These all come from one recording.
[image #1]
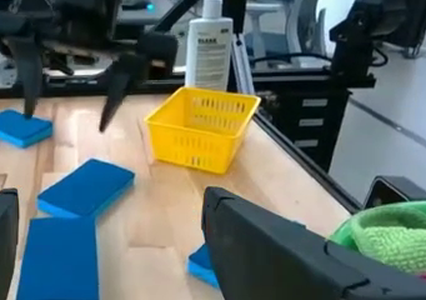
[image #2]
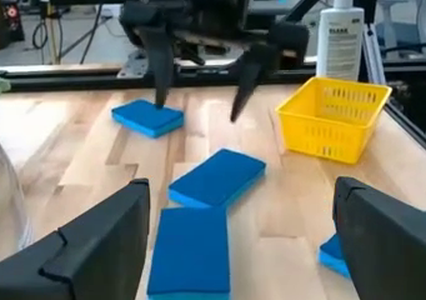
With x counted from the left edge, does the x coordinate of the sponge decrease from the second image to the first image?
Yes.

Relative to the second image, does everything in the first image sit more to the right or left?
Left.

